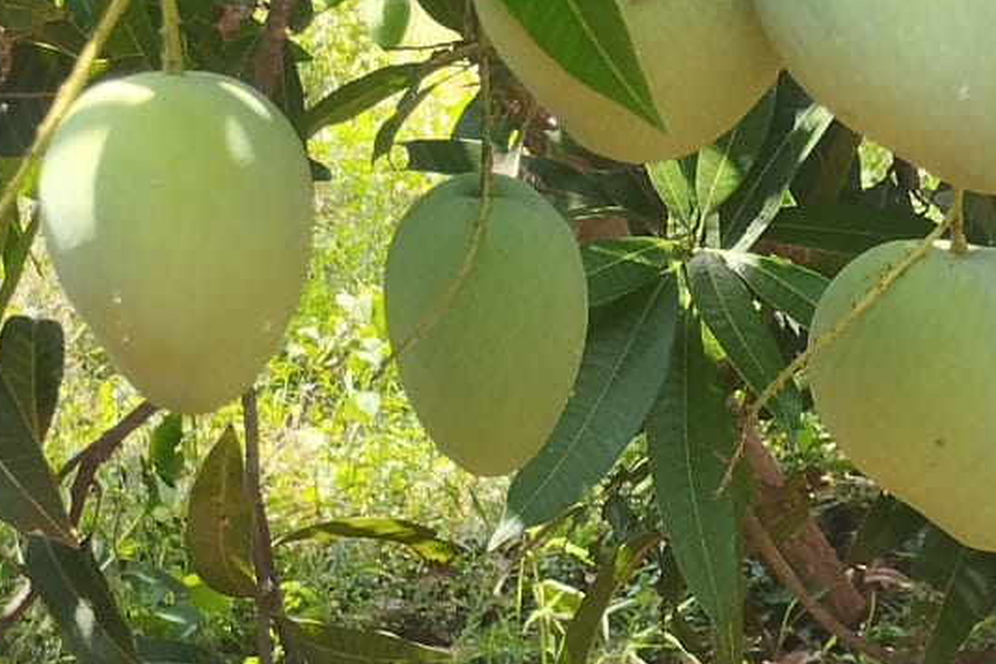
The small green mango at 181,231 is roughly 2.8 in across.
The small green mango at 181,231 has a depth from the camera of 30.1 in.
